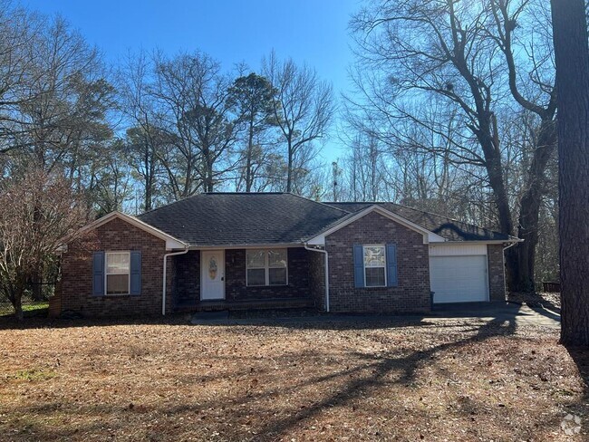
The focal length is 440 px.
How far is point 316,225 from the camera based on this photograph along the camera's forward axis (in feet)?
55.4

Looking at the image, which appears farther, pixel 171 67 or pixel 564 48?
pixel 171 67

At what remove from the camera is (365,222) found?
1476 cm

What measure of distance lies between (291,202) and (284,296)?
4.96 m

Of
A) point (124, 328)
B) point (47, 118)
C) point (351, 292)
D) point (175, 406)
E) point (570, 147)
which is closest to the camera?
point (175, 406)

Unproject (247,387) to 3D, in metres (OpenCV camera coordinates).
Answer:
(-0.59, 2.12, 5.56)

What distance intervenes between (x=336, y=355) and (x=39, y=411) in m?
4.48

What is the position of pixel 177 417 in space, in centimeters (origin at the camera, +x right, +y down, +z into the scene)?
(-120, 202, 448)

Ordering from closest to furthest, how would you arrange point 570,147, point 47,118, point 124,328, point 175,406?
1. point 175,406
2. point 570,147
3. point 124,328
4. point 47,118

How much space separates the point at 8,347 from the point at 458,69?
66.7 feet

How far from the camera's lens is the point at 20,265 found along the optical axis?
1228 cm

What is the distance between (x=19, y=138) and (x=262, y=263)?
1182 cm

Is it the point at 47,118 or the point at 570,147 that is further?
the point at 47,118

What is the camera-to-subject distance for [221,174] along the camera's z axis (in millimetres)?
30094

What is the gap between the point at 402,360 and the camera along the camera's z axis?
23.5 ft

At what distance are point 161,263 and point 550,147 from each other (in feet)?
53.6

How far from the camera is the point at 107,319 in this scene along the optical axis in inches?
532

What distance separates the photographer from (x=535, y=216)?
20047 millimetres

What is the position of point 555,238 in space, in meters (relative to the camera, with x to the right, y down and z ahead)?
(15.89, 1.07, 26.55)

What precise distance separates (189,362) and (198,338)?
2479mm

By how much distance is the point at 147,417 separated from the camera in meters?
4.49

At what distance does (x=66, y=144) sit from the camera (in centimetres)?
1938

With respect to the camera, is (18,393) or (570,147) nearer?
(18,393)
